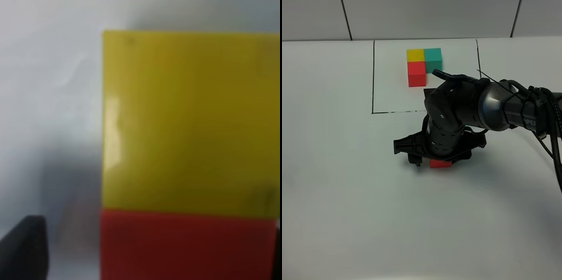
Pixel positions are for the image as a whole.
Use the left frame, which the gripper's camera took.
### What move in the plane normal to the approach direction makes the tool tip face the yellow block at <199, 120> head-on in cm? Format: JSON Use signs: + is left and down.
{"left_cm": -1.2, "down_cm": -4.9}

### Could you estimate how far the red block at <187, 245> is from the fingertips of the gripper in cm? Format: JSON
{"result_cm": 4.0}

